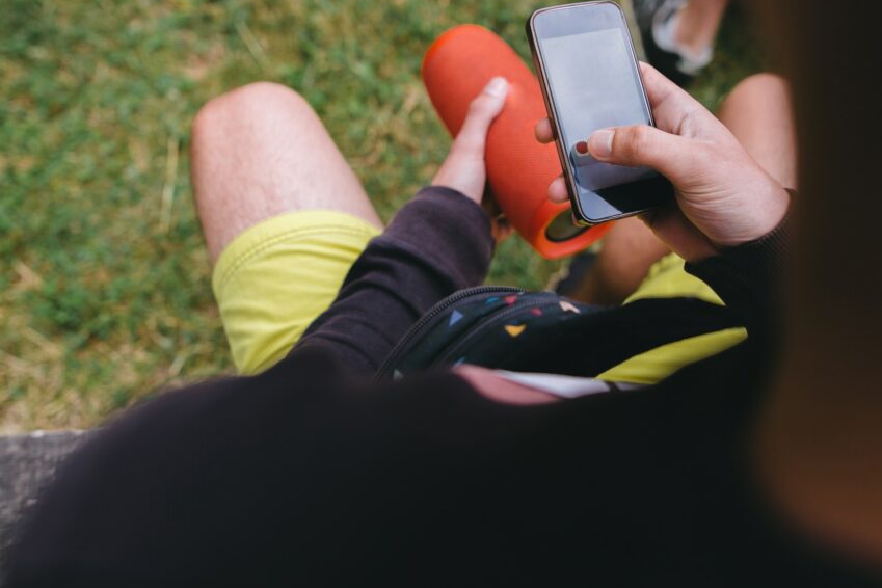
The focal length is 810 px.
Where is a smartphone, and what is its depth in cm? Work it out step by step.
Pixel: (592, 104)
Opposite edges: (571, 4), (618, 217)
Apparent size = sqrt((618 - 571)^2 + (217 - 4)^2) = 218 px
Actual size: about 13.5 cm
Distance from the camera = focal length * actual size / apparent size = 810 * 13.5 / 218 = 50.2 cm
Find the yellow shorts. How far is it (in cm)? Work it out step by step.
Pixel: (318, 265)
Opposite edges: (212, 277), (744, 332)
Apparent size = sqrt((744 - 212)^2 + (332 - 277)^2) = 535 px
Actual size: about 38.8 cm
Distance from the camera = focal length * actual size / apparent size = 810 * 38.8 / 535 = 58.7 cm
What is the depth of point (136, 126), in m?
0.850
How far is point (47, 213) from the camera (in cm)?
82.2
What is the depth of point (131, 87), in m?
0.857
